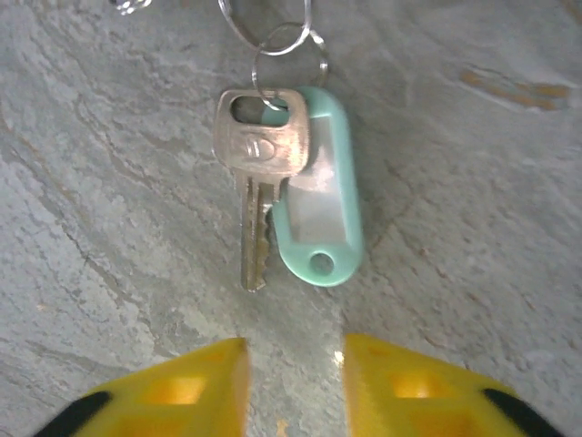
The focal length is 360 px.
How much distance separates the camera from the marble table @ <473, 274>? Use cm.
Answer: 9.1 cm
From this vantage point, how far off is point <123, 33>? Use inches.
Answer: 3.3 in
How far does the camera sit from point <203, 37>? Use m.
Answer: 0.083 m
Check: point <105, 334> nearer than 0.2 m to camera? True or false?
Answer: true
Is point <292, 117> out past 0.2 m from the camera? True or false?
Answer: false
